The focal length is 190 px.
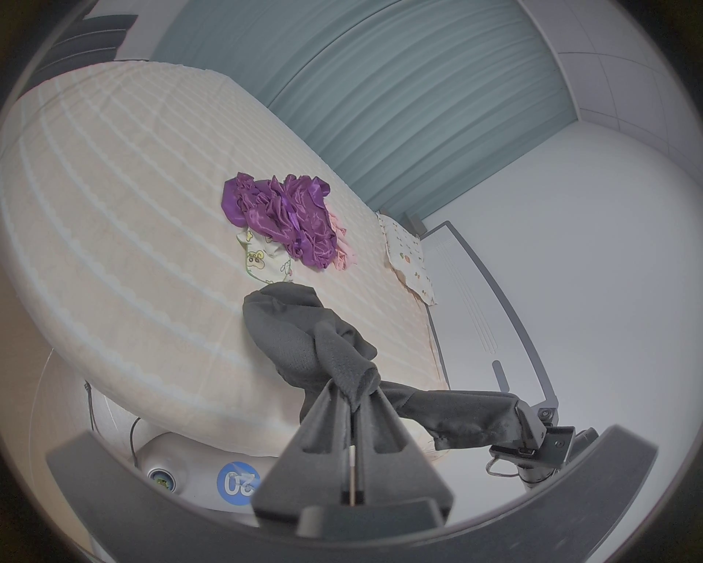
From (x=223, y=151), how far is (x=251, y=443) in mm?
686

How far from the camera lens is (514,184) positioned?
114.4 cm

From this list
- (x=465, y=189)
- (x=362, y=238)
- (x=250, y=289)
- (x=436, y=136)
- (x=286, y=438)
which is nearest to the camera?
(x=286, y=438)

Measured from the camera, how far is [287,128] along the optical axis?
98.7 cm

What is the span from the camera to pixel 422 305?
1.10 metres

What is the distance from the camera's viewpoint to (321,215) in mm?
513

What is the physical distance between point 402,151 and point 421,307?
128.3 centimetres

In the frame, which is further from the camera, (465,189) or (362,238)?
(465,189)

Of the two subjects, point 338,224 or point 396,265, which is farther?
point 396,265

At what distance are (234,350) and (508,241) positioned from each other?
1.43m

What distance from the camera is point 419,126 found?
1219 millimetres

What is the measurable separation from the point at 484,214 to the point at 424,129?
0.84m

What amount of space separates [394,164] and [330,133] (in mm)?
598

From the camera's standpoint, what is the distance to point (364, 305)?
614mm

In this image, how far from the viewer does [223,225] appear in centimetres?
33.6

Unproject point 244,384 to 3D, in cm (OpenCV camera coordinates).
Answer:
(-15.4, 15.0, 23.5)

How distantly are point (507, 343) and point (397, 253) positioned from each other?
2.366 feet

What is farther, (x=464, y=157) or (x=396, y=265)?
(x=464, y=157)

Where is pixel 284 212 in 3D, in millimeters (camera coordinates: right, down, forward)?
(-136, -142, 370)

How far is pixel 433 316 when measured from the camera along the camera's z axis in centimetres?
107.4

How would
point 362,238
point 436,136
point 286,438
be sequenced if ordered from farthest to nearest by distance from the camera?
point 436,136 > point 362,238 > point 286,438

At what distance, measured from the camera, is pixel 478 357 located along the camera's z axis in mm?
755

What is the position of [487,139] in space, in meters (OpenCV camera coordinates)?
(1.211, -1.246, 1.199)
